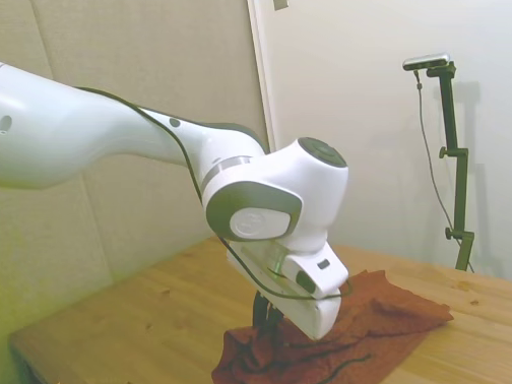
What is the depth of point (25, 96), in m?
0.34
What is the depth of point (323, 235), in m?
0.54
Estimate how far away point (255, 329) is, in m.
0.65
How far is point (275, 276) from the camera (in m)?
0.58
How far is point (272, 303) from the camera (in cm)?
60.6
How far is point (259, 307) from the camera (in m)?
0.63
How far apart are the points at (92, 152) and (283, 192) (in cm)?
20.3
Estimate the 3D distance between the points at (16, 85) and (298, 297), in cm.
40.8
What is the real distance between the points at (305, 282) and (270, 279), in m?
0.08
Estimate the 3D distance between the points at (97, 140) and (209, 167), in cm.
13.6
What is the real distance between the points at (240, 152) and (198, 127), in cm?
7.9
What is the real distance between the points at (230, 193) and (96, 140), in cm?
14.4
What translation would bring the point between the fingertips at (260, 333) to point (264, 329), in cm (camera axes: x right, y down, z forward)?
0.9, -1.7, -2.6
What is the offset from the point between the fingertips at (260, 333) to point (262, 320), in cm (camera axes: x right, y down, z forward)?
0.5, -2.8, -1.7
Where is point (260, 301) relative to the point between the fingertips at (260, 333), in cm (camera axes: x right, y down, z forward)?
0.3, -6.4, -3.4
